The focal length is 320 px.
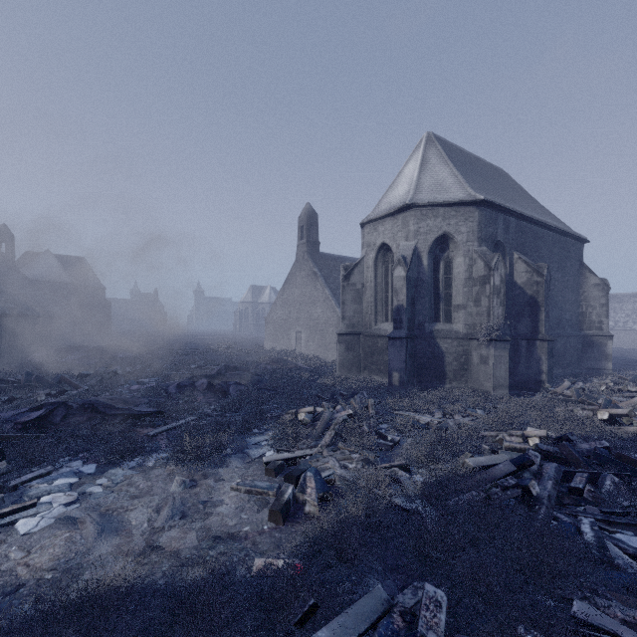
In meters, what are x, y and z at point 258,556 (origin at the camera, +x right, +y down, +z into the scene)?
(-0.69, 2.75, 3.67)

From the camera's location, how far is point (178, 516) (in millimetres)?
4438

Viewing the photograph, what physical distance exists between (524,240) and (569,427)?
32.5 feet

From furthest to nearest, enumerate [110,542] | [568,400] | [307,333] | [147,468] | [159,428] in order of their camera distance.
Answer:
[307,333] > [568,400] > [159,428] > [147,468] > [110,542]

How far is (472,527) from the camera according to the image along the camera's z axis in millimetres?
3637

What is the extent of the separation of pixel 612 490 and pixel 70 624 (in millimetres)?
6951

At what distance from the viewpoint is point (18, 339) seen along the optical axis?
18812mm

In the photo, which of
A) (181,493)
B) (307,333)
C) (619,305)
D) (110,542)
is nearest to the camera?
(110,542)

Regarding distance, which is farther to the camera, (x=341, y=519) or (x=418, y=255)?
(x=418, y=255)

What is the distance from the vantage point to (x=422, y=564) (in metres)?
3.48

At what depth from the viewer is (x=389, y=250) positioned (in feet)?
47.2

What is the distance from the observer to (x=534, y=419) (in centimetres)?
838

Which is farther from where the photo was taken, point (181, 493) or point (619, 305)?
point (619, 305)

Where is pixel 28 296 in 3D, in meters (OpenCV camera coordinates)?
(-24.24, -1.87, 26.61)

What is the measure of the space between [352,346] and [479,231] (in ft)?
23.4

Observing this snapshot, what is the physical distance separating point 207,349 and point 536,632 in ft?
93.4

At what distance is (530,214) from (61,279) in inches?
2120

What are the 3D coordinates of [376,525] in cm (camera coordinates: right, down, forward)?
(74, 264, 407)

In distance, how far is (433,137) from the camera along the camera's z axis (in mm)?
15352

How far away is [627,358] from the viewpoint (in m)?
30.8

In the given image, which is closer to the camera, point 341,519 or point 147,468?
point 341,519

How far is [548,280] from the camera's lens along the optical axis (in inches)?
517

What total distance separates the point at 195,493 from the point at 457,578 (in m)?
3.78
